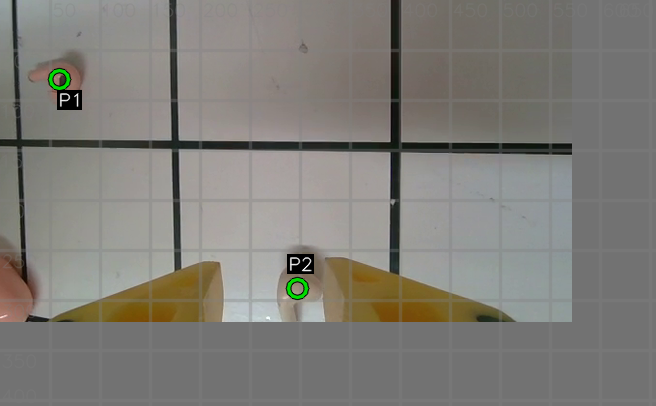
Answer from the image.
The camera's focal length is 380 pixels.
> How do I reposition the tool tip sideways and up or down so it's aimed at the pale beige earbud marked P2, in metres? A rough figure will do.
0.01 m right, 0.06 m down
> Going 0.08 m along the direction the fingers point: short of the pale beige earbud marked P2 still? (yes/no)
No
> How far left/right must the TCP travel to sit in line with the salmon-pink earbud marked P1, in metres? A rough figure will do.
0.10 m left
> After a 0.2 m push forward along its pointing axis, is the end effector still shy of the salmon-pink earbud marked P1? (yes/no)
No
